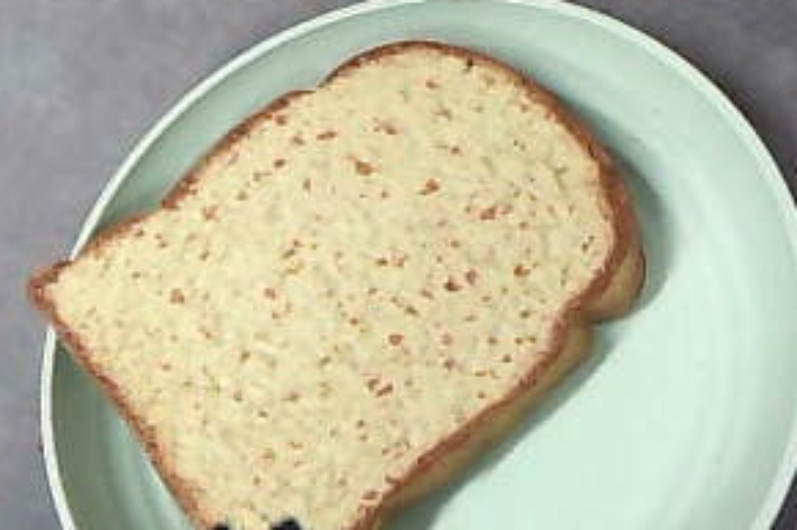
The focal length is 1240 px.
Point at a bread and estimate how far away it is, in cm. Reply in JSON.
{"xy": [388, 259], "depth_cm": 31.7}
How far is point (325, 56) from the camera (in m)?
0.352
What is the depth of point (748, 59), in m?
0.332
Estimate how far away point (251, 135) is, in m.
0.344
